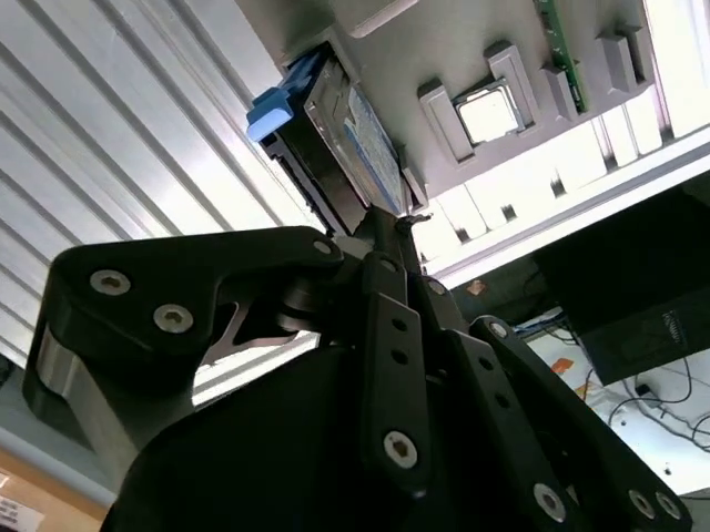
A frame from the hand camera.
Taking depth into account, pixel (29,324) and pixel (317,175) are 0.399m apart.
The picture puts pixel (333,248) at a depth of 0.114m.
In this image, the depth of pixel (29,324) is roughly 0.416m.
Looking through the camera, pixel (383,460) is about 0.061m away.
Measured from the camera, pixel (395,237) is 0.146m away.
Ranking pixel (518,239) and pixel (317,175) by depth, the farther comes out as pixel (518,239).
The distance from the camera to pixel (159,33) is 0.279m.
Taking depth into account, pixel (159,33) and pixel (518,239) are 0.302m apart.
